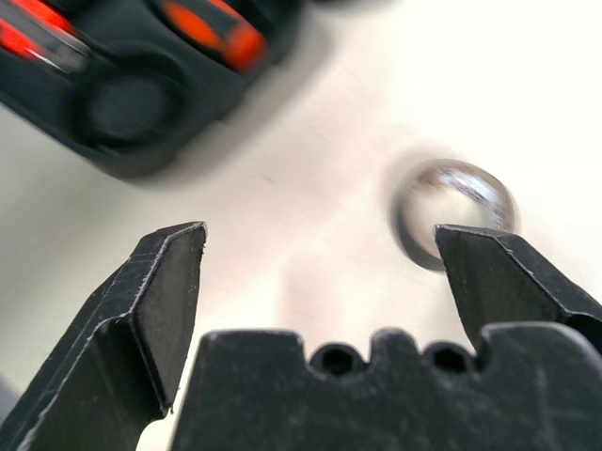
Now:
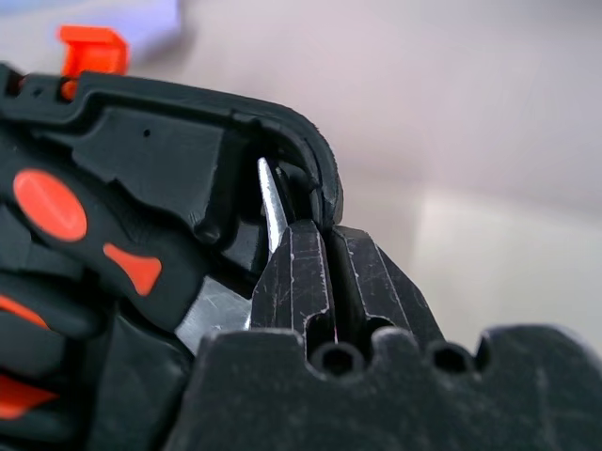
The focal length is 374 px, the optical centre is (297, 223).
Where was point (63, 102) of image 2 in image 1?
out of view
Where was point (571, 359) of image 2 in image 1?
on the gripper
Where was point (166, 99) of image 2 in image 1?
out of view
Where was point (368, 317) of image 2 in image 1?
on the gripper
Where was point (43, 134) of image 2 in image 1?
out of view
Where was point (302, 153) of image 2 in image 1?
out of view
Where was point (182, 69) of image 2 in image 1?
out of view
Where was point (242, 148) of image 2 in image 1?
out of view
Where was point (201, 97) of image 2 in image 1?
out of view
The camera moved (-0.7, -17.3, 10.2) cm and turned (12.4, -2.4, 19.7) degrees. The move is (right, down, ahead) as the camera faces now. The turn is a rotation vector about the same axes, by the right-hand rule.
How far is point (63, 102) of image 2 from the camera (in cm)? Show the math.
Same point in image 1: out of view, so can't triangulate
Estimated depth ≈ 14.4 cm
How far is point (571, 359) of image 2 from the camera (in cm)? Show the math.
Same point in image 1: it moves with the camera, so can't triangulate
Estimated depth ≈ 5.6 cm
